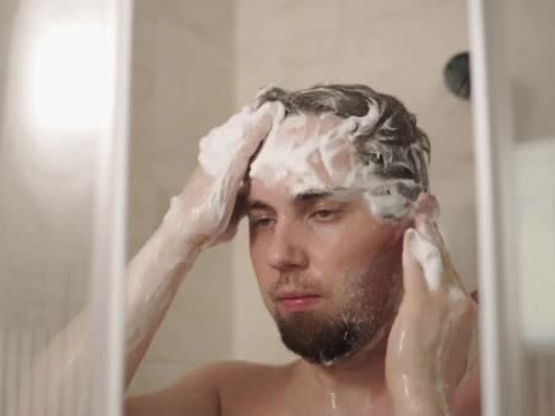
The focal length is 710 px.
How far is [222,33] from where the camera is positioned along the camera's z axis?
3.90 ft

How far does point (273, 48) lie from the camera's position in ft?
3.81

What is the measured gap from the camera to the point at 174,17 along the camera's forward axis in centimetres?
117

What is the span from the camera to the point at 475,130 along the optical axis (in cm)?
57

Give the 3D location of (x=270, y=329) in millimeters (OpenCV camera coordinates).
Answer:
(-10, 172, 1009)

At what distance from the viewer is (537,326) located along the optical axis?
1.83 ft

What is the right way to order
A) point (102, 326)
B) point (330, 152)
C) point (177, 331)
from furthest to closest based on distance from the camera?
point (177, 331), point (330, 152), point (102, 326)

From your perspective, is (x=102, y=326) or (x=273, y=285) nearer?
(x=102, y=326)

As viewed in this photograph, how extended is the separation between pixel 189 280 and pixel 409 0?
526mm

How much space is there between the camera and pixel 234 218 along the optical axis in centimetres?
89

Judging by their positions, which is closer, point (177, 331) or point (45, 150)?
point (45, 150)

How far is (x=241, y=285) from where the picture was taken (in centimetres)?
108

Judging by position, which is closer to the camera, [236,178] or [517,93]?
[517,93]

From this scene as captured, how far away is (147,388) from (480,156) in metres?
0.56

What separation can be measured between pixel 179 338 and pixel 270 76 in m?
0.44

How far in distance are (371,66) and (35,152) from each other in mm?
531

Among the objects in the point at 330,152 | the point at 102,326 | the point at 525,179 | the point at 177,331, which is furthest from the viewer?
the point at 177,331

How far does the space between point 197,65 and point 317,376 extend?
0.56 m

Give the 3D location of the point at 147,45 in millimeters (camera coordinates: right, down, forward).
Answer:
(-205, -257, 1118)

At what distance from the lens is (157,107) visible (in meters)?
1.11

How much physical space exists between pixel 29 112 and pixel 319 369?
0.45 m

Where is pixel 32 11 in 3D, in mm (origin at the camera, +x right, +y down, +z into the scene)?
(-276, -221, 787)

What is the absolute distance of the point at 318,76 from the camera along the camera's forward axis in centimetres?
110
